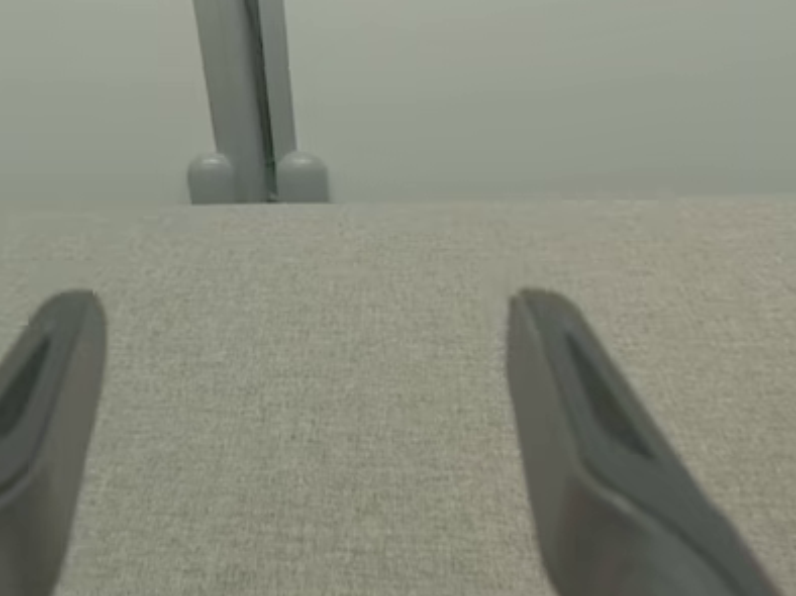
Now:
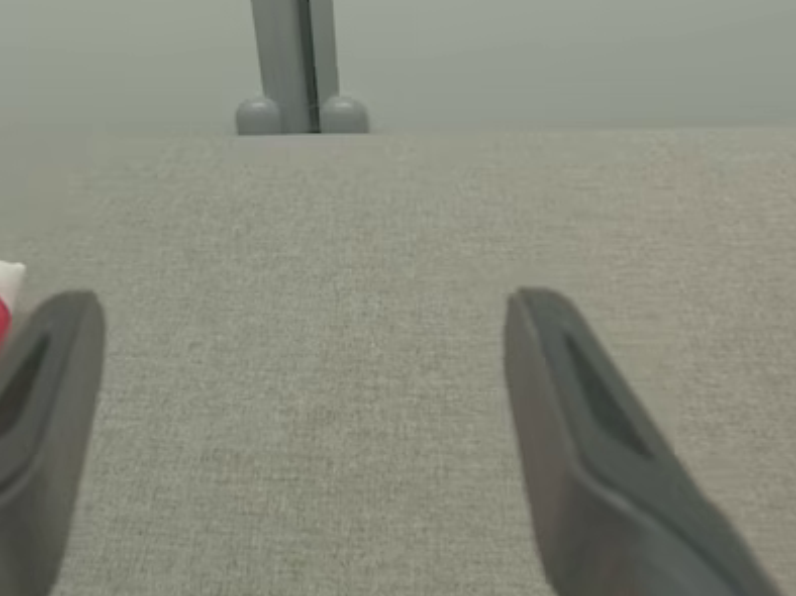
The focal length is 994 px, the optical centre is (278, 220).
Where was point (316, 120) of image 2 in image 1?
[272, 178]
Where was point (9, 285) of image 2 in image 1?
out of view
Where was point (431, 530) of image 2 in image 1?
out of view
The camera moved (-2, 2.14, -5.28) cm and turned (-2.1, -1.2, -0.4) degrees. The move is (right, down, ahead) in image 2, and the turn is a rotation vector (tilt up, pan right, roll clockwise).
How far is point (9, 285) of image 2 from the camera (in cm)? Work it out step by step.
Same point in image 1: out of view, so can't triangulate
Estimated depth: about 35.2 cm
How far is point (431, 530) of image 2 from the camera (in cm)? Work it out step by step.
Same point in image 1: out of view, so can't triangulate
Estimated depth: about 26.9 cm
